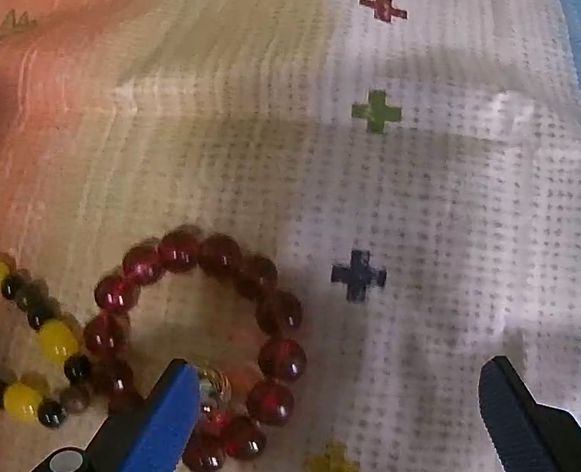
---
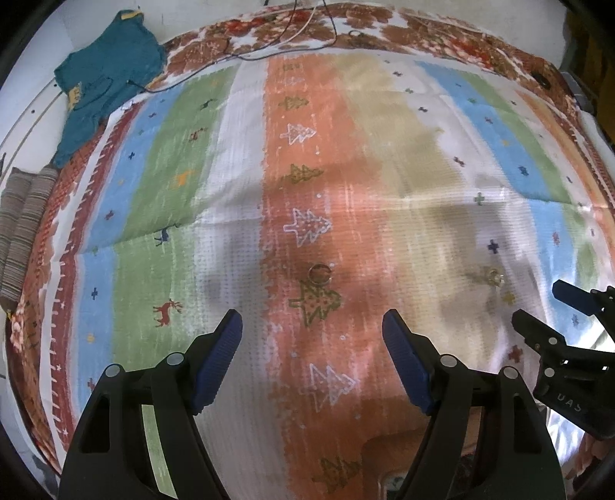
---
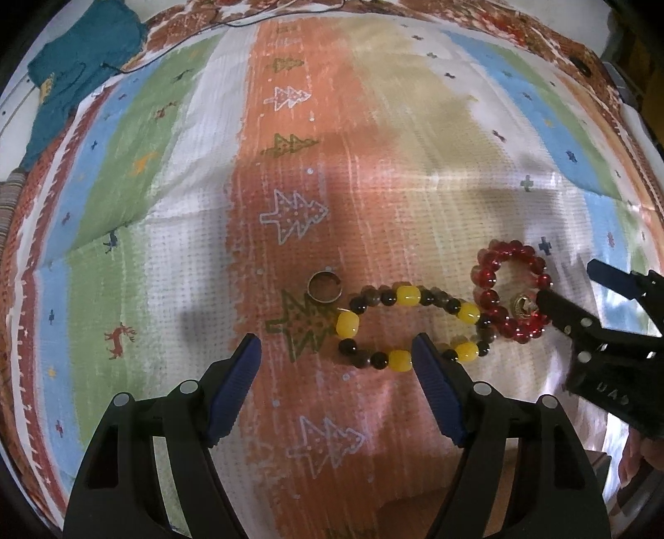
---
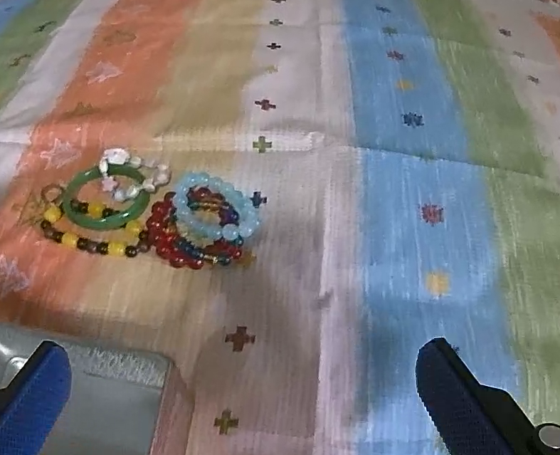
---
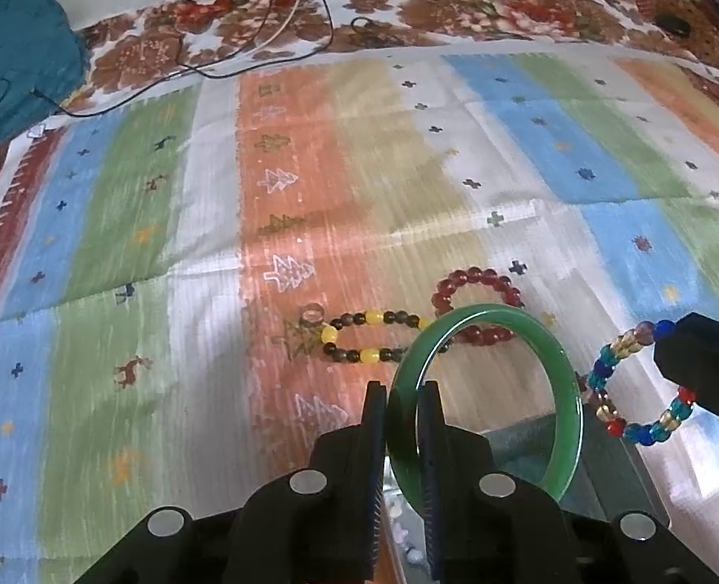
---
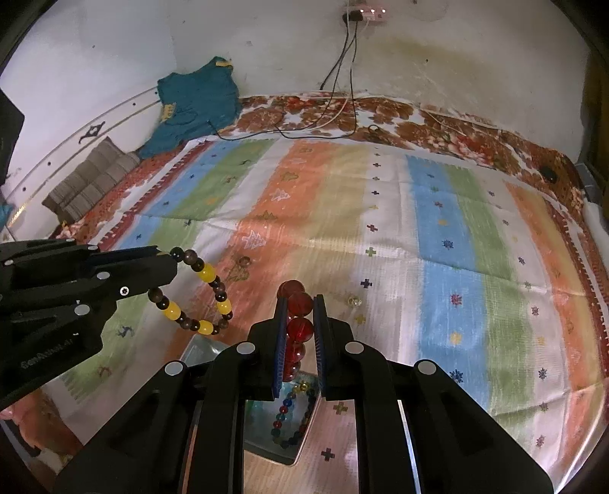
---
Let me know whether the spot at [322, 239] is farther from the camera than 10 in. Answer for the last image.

yep

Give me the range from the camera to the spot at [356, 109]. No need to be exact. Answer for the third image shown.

7 in

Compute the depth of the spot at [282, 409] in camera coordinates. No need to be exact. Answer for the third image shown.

5 in

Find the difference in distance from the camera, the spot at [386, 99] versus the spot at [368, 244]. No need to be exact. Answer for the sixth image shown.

15 in

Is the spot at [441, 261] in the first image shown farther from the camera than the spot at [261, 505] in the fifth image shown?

yep

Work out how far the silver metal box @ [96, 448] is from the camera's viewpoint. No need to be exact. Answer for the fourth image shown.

9 in

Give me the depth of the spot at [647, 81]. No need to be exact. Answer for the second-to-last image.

25 in

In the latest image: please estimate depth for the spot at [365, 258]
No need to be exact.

14 in

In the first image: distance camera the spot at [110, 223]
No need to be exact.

6 in

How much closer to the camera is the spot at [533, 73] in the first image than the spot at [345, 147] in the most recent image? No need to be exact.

17 in

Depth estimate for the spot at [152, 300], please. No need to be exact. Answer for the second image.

7 in

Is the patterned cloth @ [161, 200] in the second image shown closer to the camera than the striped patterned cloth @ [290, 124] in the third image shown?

nope

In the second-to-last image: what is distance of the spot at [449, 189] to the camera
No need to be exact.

17 in

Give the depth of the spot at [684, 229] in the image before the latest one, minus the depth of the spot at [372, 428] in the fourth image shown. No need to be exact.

6 in

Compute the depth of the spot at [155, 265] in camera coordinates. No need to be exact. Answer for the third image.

5 in

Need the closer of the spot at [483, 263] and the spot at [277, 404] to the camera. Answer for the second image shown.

the spot at [277, 404]

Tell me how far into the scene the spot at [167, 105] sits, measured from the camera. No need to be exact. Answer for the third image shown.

8 in

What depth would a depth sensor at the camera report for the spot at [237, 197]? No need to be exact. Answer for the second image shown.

9 in

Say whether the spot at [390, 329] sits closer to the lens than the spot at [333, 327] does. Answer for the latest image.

nope

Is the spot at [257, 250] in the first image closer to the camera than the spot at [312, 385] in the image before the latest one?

yep

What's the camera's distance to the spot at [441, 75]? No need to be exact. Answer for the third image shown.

8 in

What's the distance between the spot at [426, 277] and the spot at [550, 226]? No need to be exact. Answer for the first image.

2 in

